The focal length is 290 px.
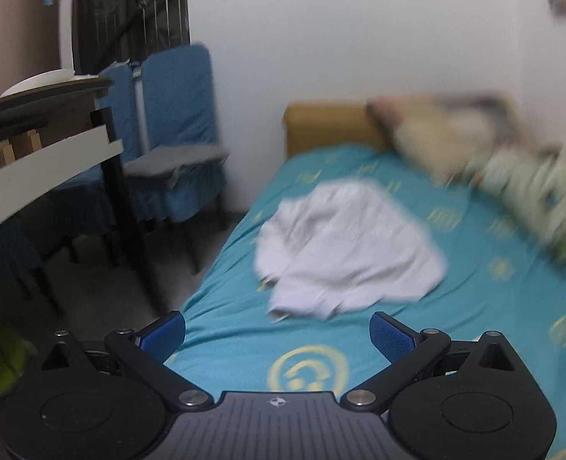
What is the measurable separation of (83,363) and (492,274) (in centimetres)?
52.0

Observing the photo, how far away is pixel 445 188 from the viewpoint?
709 millimetres

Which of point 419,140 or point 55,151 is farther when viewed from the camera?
point 419,140

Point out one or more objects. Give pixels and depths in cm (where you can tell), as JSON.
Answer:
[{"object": "dark table", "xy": [38, 109]}, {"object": "teal bed sheet", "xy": [238, 339], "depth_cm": 31.5}, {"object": "crumpled white garment", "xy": [347, 247], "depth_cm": 38.2}]

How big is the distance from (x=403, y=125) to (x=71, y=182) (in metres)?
1.341

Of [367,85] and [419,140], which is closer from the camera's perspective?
[419,140]

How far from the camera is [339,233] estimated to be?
38.9 centimetres

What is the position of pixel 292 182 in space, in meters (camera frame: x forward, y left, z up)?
(0.766, -0.025, 0.129)

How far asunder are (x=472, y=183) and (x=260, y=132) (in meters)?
0.882

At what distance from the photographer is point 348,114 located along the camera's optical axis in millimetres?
1010

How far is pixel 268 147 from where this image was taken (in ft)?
4.088

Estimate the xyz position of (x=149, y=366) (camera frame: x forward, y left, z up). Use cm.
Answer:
(6.8, 3.8, -3.8)

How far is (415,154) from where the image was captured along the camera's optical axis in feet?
2.687

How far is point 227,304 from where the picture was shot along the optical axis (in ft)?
1.225

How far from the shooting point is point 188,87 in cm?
112.8

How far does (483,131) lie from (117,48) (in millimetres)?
1842

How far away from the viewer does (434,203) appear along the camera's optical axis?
2.032 ft

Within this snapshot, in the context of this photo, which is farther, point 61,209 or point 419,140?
point 61,209
